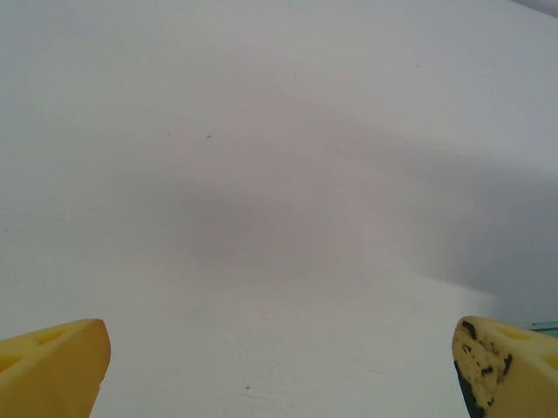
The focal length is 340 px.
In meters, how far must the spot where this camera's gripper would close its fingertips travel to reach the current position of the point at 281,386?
0.140

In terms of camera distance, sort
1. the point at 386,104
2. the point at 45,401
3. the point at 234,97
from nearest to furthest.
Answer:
the point at 45,401, the point at 234,97, the point at 386,104

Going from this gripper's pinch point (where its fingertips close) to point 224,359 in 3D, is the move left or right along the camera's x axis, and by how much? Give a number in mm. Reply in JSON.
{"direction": "left", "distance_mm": 34}

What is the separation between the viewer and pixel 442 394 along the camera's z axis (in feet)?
0.752

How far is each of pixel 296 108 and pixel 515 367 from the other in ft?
0.836

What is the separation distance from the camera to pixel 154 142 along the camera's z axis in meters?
0.255

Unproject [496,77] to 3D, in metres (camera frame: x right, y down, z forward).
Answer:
(0.236, -0.141, 0.363)

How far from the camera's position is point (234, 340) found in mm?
215

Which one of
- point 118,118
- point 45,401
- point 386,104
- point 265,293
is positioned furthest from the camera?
point 386,104

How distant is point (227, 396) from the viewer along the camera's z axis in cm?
20.3

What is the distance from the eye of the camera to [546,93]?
14.55 inches

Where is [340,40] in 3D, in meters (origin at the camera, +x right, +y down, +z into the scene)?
(0.064, -0.166, 0.335)

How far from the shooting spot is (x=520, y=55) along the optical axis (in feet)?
1.265

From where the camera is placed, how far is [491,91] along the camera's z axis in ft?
1.159

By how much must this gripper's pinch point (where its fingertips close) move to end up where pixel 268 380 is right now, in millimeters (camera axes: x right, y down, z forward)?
(-6, 72, 118)

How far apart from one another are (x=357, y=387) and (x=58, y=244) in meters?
0.212

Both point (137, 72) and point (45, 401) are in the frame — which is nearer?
point (45, 401)

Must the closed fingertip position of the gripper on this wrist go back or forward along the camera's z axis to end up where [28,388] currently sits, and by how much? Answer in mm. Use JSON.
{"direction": "back", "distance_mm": 25}

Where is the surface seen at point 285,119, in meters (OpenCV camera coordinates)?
(0.008, -0.075, 0.287)

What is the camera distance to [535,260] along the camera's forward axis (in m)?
0.285

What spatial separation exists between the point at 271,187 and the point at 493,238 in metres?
0.192

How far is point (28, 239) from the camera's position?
0.213 meters

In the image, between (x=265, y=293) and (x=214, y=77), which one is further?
(x=214, y=77)

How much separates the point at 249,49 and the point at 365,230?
0.191m

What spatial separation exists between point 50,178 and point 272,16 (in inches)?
9.64

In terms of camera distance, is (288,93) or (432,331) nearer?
(432,331)

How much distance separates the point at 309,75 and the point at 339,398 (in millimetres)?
260
